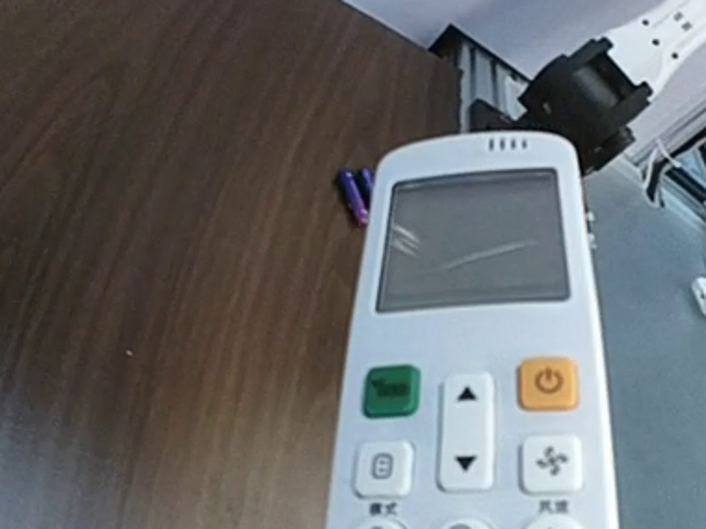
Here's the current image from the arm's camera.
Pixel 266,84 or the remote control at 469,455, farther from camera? pixel 266,84
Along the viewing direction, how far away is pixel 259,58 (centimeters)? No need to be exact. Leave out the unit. 46
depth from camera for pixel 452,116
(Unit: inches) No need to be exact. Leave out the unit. 22
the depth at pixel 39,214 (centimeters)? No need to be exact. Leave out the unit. 30
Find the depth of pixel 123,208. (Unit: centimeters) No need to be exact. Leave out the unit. 33
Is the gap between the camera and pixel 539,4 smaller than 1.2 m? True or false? True
